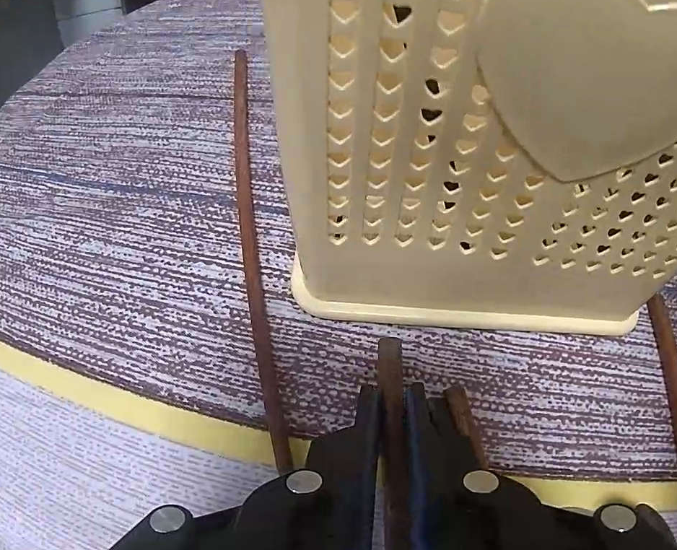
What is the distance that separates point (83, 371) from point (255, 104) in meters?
0.155

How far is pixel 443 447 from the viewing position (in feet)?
0.294

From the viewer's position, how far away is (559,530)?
0.064 m

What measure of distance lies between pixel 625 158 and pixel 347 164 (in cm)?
6.2

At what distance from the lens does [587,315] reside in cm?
13.8

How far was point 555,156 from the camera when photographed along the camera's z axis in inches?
3.25

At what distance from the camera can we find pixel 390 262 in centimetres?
12.5

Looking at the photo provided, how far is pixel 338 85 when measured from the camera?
0.255ft

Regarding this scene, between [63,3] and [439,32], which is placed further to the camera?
[63,3]

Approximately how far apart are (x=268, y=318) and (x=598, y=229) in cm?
10.5

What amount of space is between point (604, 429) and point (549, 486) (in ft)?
0.096

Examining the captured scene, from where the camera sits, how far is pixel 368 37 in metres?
0.068

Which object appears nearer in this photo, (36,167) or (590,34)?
(590,34)

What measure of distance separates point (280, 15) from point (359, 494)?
0.088 m

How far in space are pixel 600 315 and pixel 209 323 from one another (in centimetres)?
13.7

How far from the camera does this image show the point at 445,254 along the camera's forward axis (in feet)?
0.390

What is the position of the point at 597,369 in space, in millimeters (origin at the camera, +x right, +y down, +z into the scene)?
(91, 34, 134)

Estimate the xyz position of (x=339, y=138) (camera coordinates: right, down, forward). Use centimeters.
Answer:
(0.0, -2.8, 9.0)

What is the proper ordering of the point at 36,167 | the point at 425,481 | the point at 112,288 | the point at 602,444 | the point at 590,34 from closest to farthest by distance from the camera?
the point at 590,34
the point at 425,481
the point at 602,444
the point at 112,288
the point at 36,167

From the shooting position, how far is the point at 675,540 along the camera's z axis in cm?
9.4

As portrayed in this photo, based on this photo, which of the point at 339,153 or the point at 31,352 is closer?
the point at 339,153

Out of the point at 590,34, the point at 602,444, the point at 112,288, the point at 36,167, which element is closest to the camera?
the point at 590,34

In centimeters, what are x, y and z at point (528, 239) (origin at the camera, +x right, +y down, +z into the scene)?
(5.0, -0.9, 10.8)
